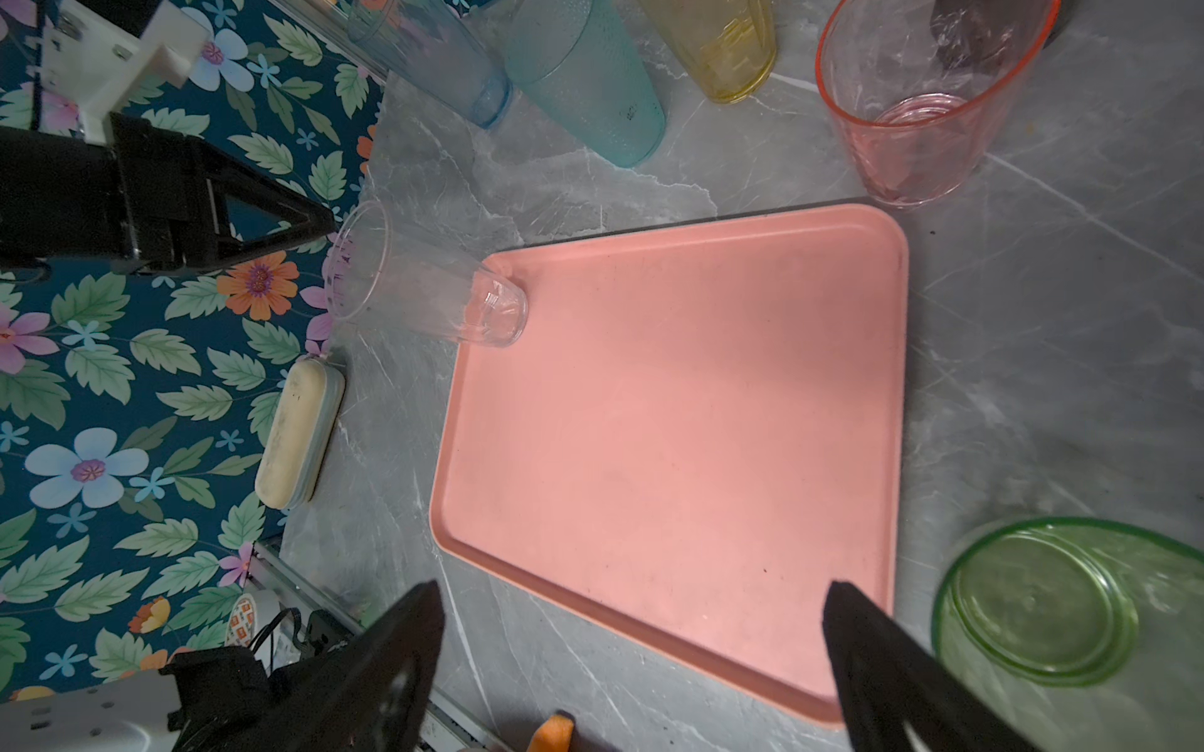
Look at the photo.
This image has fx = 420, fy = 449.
With the beige oblong dish near (296, 437) as reference, select right or left: where is the salmon-pink tray near (685, 424) in the image?
[A] left
[B] right

[B] right

In camera depth, does carrying the beige oblong dish near (296, 437) to the salmon-pink tray near (685, 424) take it farther from the lens or closer to the lens?
[A] farther
[B] closer

[B] closer

Does the beige oblong dish near (296, 437) measure over 100 mm across?
[A] Yes
[B] No

[B] No

